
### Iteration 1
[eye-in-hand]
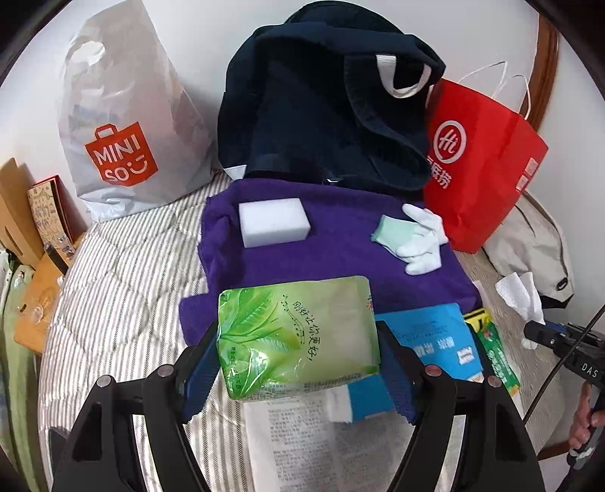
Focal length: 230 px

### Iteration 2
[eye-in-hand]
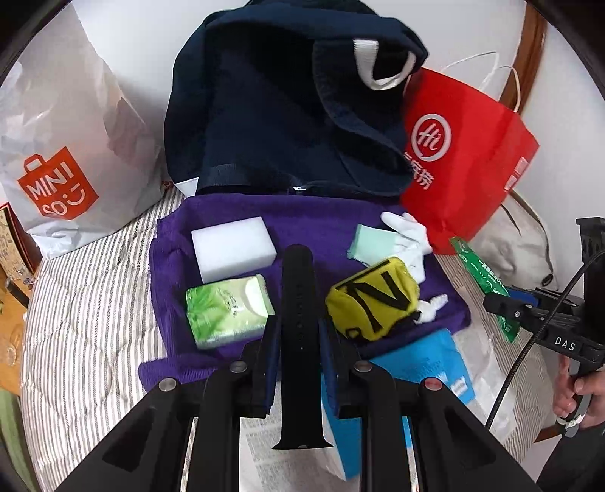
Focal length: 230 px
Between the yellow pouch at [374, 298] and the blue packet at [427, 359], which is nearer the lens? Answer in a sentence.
Of the blue packet at [427, 359] and the yellow pouch at [374, 298], the shallower in depth is the blue packet.
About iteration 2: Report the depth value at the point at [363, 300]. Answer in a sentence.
The camera is separated from the point at [363, 300] by 9 in.
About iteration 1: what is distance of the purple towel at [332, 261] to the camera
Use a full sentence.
The distance between the camera and the purple towel at [332, 261] comes out to 11 in.
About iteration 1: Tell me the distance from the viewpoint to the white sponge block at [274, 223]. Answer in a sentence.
The range from the camera to the white sponge block at [274, 223] is 11 in.
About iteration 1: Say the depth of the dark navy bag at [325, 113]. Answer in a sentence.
Looking through the camera, the dark navy bag at [325, 113] is about 13 in away.
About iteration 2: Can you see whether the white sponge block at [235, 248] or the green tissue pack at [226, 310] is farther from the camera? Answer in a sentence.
Comparing the white sponge block at [235, 248] with the green tissue pack at [226, 310], the object at greater depth is the white sponge block.
